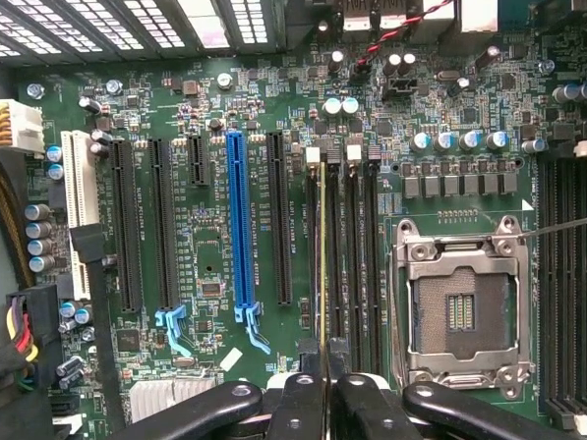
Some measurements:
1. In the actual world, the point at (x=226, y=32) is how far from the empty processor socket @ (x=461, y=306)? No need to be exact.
18 cm.
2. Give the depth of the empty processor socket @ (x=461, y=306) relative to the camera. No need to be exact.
21 cm.
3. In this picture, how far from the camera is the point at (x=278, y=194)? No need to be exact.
20 cm.
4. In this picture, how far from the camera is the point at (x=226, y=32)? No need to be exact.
18 cm.
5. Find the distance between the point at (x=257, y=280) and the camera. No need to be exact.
21 cm.
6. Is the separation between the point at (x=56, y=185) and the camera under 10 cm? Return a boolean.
False
